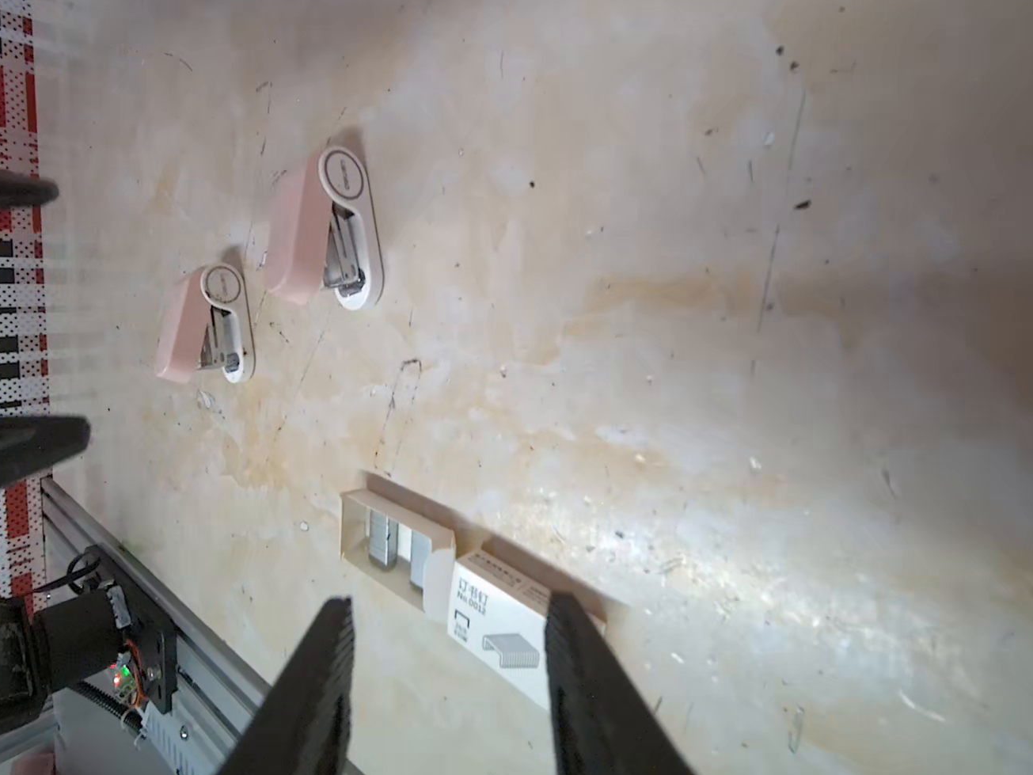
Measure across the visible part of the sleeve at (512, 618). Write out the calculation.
Actual size ≈ 3.4 cm
Opposite edges: (481, 659), (540, 584)
Apparent size = sqrt((540 - 481)^2 + (659 - 584)^2) = 95 px
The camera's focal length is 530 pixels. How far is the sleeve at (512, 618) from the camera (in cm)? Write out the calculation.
Depth = focal length * actual size / apparent size = 530 * 3.4 / 95 = 19.0 cm
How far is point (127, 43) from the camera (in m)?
0.43
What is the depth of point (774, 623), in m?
0.14
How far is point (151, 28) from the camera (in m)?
0.39
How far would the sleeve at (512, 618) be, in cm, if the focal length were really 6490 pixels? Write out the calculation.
Depth = focal length * actual size / apparent size = 6490 * 3.4 / 95 = 232.3 cm
